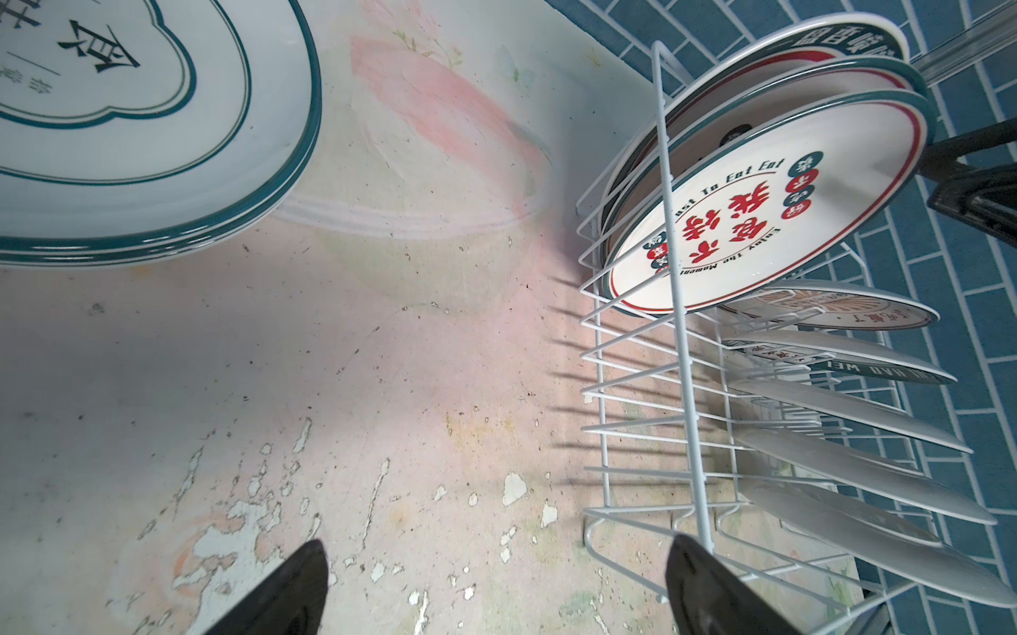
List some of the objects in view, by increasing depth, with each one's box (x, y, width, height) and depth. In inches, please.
- white plate: [0, 0, 321, 266]; 6.1 in
- white plate: [604, 12, 305, 187]; 7.5 in
- white plate: [605, 57, 323, 170]; 8.3 in
- white plate: [603, 90, 331, 224]; 9.6 in
- white plate: [722, 279, 217, 51]; 10.3 in

